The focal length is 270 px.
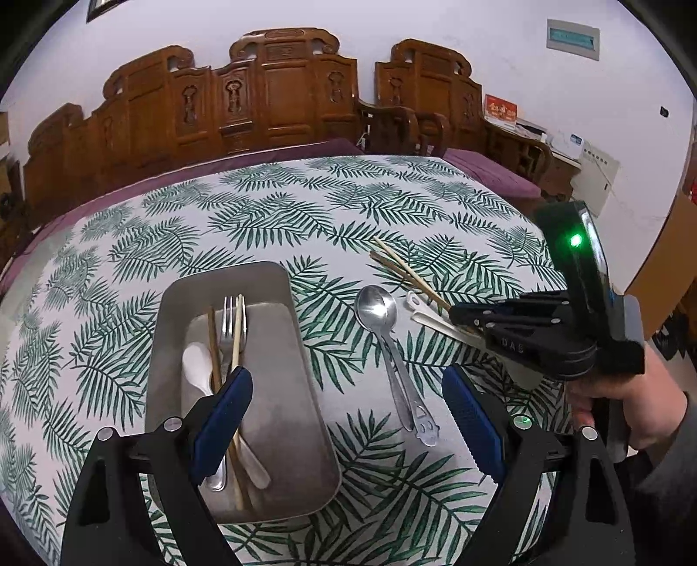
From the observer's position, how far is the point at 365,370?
22.9 centimetres

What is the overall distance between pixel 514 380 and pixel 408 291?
0.153 m

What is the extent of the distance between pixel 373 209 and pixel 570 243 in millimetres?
356

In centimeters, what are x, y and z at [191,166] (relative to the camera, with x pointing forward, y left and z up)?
(95.2, 70.7, 58.2)

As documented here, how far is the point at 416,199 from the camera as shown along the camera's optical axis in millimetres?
477

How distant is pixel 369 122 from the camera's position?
3.195 ft

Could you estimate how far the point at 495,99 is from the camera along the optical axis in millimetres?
1172

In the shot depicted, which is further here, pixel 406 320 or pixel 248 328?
pixel 406 320

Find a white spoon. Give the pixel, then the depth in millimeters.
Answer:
(196,366), 199 millimeters

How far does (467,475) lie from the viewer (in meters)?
0.160

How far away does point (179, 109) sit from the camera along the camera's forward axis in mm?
836

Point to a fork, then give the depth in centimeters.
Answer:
(227,322), 24.8 centimeters

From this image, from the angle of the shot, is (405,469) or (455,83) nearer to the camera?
(405,469)

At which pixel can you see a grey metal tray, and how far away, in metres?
[279, 392], 0.207 metres

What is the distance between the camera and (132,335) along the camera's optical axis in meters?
0.231

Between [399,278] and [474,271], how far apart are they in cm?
11.2

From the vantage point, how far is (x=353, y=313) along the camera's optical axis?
0.273m

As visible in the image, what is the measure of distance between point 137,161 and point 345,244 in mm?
1294

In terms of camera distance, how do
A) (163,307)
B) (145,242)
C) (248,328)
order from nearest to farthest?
1. (163,307)
2. (248,328)
3. (145,242)

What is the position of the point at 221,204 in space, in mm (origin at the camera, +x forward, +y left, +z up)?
(439, 235, 170)
